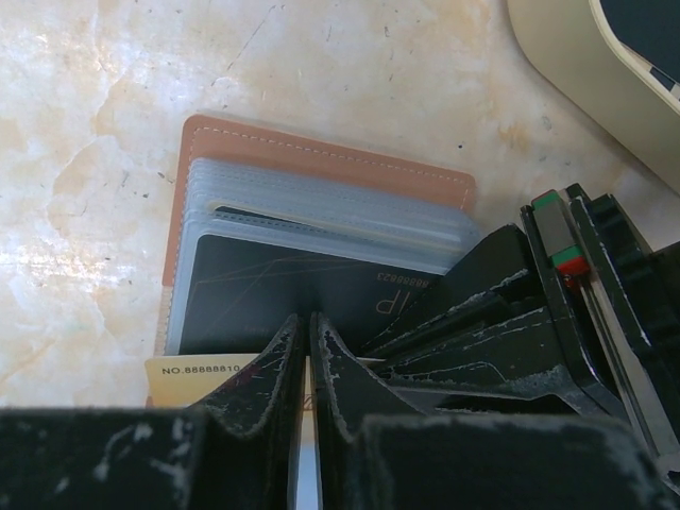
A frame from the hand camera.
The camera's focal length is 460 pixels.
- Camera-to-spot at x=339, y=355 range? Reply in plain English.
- Looks like 0.104 meters.
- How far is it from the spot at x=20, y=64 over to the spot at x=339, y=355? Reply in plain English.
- They're about 0.125 meters apart.
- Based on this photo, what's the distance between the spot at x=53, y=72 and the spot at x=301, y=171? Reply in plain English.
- roughly 0.080 meters
